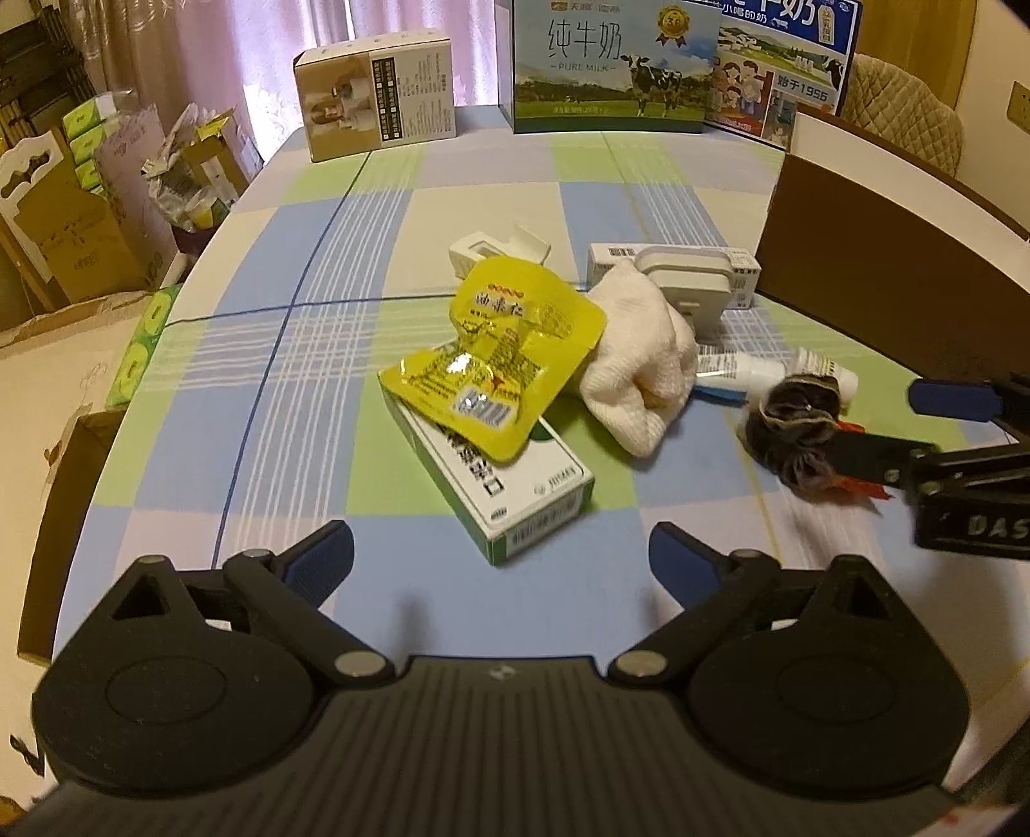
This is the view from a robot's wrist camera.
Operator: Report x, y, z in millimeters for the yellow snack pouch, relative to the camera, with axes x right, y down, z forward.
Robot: (13, -40, 240)
